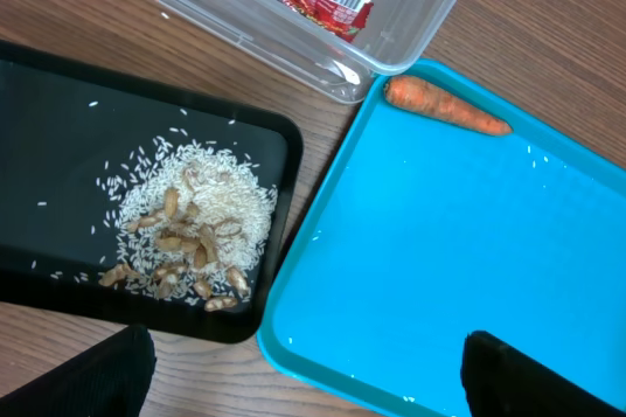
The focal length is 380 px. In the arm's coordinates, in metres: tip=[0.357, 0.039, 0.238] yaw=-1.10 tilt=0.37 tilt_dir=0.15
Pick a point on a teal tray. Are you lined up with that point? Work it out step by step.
Teal tray: pixel (475, 231)
Spot straight below the gripper: (273, 222)
Gap right in the image: about 0.188 m
Gap up in the image: about -0.009 m
Image right, in the arm's axes = (cos(yaw), sin(yaw)) = (cos(-1.10), sin(-1.10)) = (0.454, -0.891)
Image up, in the arm's axes = (-sin(yaw), cos(yaw)) = (0.891, 0.454)
Move = gap right * image right + gap up * image up = 0.188 * (0.454, -0.891) + (-0.009) * (0.891, 0.454) = (0.077, -0.172) m
Target = tip + move = (0.357, 0.039) + (0.077, -0.172) = (0.434, -0.133) m
Distance to move = sqrt(0.077^2 + (-0.172)^2) = 0.188 m
Lined up (within 0.02 m)? 0.188 >= 0.02, so no
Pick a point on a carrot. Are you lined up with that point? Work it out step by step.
Carrot: pixel (418, 97)
Spot straight below the gripper: (273, 222)
Gap right in the image: about 0.115 m
Gap up in the image: about 0.105 m
Image right, in the arm's axes = (cos(yaw), sin(yaw)) = (cos(-1.10), sin(-1.10)) = (0.454, -0.891)
Image up, in the arm's axes = (-sin(yaw), cos(yaw)) = (0.891, 0.454)
Move = gap right * image right + gap up * image up = 0.115 * (0.454, -0.891) + 0.105 * (0.891, 0.454) = (0.146, -0.055) m
Target = tip + move = (0.357, 0.039) + (0.146, -0.055) = (0.503, -0.016) m
Distance to move = sqrt(0.146^2 + (-0.055)^2) = 0.156 m
Lined up (within 0.02 m)? 0.156 >= 0.02, so no
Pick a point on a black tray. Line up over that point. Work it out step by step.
Black tray: pixel (2, 136)
Spot straight below the gripper: (273, 222)
Gap right in the image: about -0.217 m
Gap up in the image: about 0.069 m
Image right, in the arm's axes = (cos(yaw), sin(yaw)) = (cos(-1.10), sin(-1.10)) = (0.454, -0.891)
Image up, in the arm's axes = (-sin(yaw), cos(yaw)) = (0.891, 0.454)
Move = gap right * image right + gap up * image up = -0.217 * (0.454, -0.891) + 0.069 * (0.891, 0.454) = (-0.037, 0.225) m
Target = tip + move = (0.357, 0.039) + (-0.037, 0.225) = (0.320, 0.264) m
Distance to move = sqrt((-0.037)^2 + 0.225^2) = 0.228 m
Already lined up (within 0.02 m)? 0.228 >= 0.02, so no
